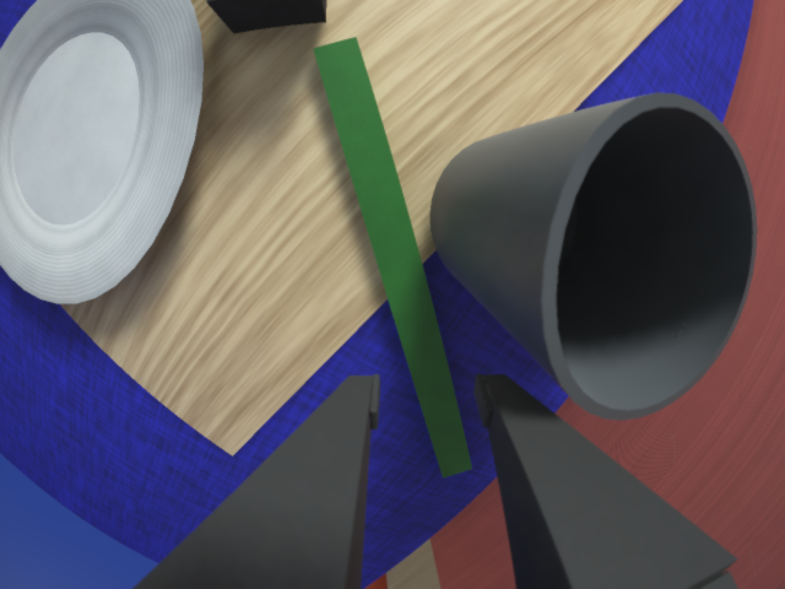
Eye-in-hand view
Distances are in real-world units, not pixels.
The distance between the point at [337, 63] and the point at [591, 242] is 0.13 m.
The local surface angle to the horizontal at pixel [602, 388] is 90 degrees.
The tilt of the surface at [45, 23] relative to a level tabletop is 14 degrees.
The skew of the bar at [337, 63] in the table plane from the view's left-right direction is 74 degrees.
